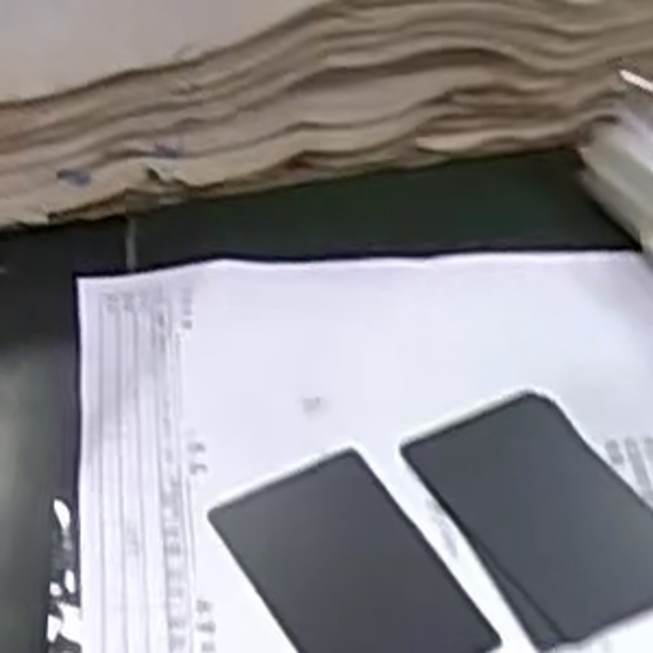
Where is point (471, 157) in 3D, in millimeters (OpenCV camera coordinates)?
(58, -67, 580)

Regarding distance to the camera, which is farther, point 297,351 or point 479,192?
point 479,192

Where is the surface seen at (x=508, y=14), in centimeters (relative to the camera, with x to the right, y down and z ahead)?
(6.6, -11.4, 53.0)

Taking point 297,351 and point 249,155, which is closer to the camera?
point 297,351

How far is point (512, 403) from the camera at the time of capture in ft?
1.59

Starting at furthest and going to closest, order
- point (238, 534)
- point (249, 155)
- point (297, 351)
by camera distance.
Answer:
point (249, 155), point (297, 351), point (238, 534)

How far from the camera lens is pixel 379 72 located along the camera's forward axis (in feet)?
1.76

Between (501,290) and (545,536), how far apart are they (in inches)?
4.48

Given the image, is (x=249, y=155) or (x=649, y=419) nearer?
(x=649, y=419)

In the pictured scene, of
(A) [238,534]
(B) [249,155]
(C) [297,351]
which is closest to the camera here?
(A) [238,534]

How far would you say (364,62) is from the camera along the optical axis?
53.2cm

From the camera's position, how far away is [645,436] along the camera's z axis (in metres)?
0.48

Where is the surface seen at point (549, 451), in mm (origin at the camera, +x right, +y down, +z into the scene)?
(73, 41, 470)

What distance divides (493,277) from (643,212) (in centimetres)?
6.0

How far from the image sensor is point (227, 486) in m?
0.46

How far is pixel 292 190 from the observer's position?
55.0 cm

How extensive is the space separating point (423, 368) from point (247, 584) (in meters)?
0.10

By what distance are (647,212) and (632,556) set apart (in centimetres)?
14.7

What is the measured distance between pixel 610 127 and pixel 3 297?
234 millimetres

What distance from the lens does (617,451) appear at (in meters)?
0.47

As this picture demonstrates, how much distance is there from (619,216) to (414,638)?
19.7cm

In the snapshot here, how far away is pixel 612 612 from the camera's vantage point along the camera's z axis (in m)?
0.43

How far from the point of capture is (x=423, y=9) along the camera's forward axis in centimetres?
52.2
